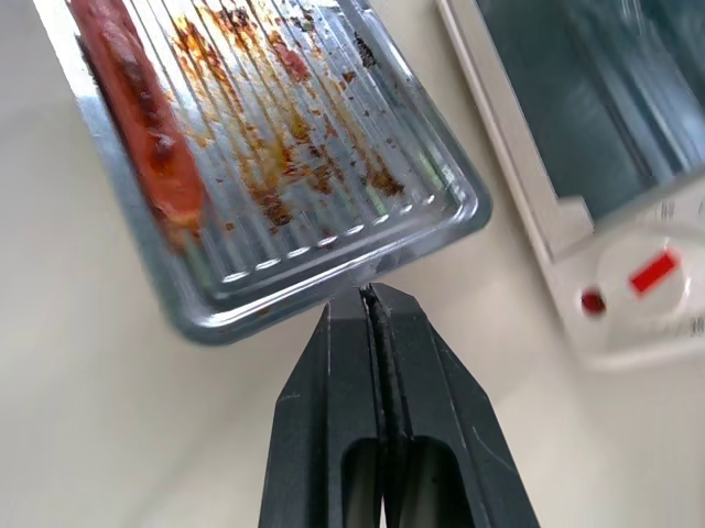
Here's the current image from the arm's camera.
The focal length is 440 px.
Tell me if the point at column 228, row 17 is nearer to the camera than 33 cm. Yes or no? Yes.
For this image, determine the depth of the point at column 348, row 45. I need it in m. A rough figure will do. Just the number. 0.23
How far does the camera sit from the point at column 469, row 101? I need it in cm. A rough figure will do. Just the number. 29
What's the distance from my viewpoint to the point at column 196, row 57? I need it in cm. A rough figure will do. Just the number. 21
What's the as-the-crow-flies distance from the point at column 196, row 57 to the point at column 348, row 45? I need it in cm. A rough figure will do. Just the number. 8
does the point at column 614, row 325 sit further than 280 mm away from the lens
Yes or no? No.
